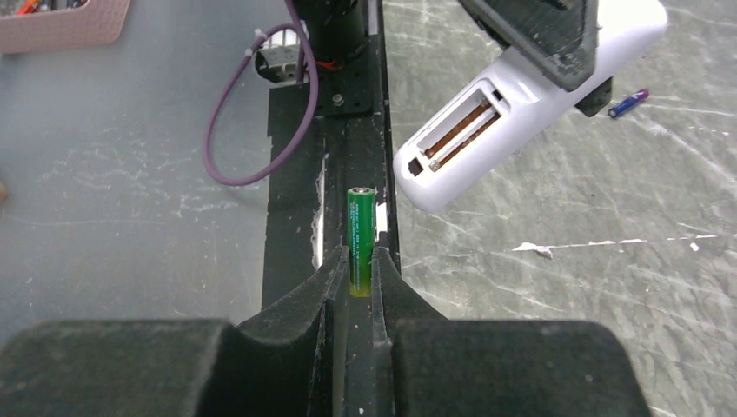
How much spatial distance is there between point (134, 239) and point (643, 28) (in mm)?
428

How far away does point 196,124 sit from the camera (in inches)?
16.56

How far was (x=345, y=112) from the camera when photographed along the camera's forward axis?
1.311 ft

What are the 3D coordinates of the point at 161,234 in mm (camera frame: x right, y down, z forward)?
(-213, 28, 373)

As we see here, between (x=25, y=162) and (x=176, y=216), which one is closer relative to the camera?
(x=176, y=216)

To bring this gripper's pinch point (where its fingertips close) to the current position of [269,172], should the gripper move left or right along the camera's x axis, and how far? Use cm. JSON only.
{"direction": "left", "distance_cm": 9.5}

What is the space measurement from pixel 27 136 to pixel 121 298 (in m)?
0.26

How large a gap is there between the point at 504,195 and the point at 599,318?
0.427 feet

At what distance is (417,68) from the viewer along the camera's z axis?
0.43 metres

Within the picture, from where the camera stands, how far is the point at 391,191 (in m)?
0.37

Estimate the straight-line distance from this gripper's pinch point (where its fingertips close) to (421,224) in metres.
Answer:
0.21

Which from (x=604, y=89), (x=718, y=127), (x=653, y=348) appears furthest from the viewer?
(x=718, y=127)

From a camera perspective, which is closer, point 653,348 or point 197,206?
point 653,348

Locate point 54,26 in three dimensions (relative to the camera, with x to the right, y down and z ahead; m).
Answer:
(-0.396, -0.222, 0.461)

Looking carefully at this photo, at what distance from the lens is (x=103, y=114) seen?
0.44m

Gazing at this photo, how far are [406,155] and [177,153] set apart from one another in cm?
30.3

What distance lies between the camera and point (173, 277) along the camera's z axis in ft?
1.16

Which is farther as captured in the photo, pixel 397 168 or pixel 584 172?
pixel 584 172

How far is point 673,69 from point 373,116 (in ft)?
1.05

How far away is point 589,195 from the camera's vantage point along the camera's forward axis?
0.35 meters

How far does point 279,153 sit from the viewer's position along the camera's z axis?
15.49 inches

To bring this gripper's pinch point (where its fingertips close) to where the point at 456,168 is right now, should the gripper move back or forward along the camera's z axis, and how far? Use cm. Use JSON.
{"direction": "forward", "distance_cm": 4.6}

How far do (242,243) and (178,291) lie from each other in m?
0.07

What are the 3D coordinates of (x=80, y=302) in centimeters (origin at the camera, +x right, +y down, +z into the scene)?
(-28.0, 9.1, 35.5)

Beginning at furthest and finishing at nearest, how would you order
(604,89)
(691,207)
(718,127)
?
1. (718,127)
2. (691,207)
3. (604,89)

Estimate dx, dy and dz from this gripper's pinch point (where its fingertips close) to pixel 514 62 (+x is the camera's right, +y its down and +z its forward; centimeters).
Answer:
(7.3, -8.8, 3.2)

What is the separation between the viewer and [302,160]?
38.8cm
